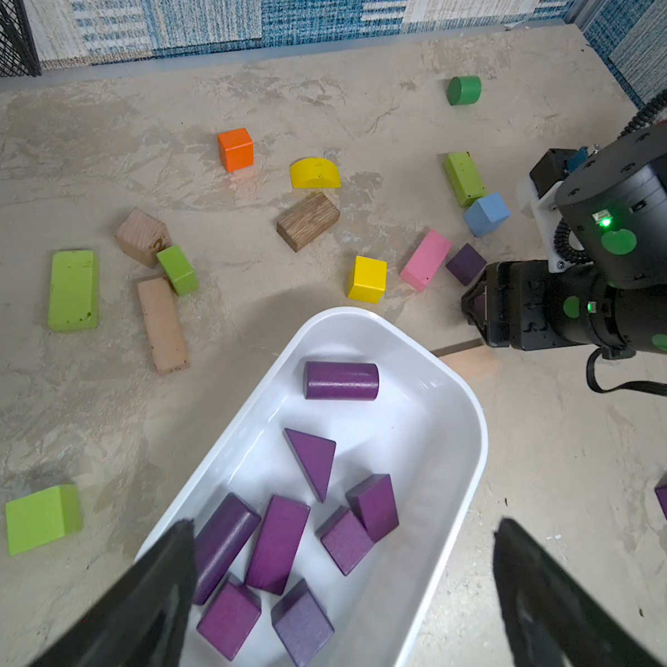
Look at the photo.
A cursor meant for the cylinder at pixel column 337, row 381 was placed on the block at pixel column 44, row 517 by mistake. Which direction, as seen in this photo, corrects it: right or left? -> right
In a NumPy image array indexed as img[row, col] with row 0 at the top, is the row index of the cylinder at pixel column 337, row 381 larger than that of the block at pixel column 44, row 517? -> no
